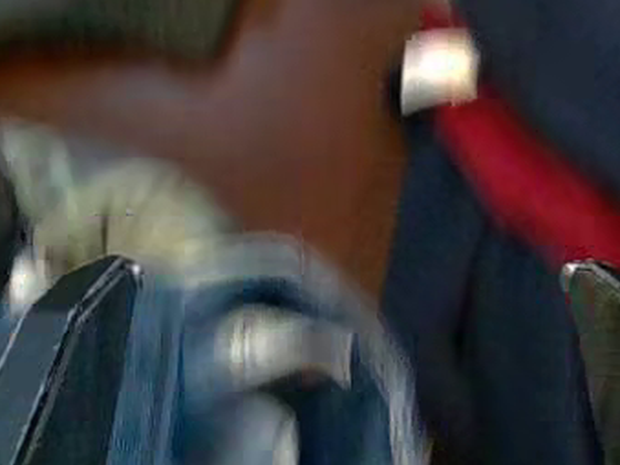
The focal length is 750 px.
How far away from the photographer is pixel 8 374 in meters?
0.075

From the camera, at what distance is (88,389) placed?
8.6cm

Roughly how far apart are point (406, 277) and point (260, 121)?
4.19 inches

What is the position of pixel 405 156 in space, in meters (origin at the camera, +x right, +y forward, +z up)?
(0.038, 0.296, 0.030)

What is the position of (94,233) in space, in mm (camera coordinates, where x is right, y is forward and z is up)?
(-69, 238, 0)

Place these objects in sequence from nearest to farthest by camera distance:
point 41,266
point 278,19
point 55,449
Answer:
point 55,449 < point 41,266 < point 278,19

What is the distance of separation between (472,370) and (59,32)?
0.275m

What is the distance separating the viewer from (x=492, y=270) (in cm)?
23.9

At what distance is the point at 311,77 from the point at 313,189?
58 mm

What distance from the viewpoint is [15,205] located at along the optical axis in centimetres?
24.7

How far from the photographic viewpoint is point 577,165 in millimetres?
216

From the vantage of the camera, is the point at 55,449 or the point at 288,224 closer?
the point at 55,449

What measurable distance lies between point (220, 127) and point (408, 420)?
198mm

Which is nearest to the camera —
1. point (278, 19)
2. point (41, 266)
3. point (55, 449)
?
point (55, 449)

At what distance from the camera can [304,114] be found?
32.6cm

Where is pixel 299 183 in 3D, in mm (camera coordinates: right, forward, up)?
(-5, 311, 20)

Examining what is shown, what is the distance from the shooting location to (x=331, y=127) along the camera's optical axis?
318mm

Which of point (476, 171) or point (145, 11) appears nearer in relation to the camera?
point (476, 171)

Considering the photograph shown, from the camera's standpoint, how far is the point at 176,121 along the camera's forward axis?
34.4cm

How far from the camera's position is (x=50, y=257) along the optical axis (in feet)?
0.781

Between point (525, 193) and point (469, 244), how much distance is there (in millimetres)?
28

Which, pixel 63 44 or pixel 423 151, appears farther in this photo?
pixel 63 44

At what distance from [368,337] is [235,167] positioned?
0.167 metres
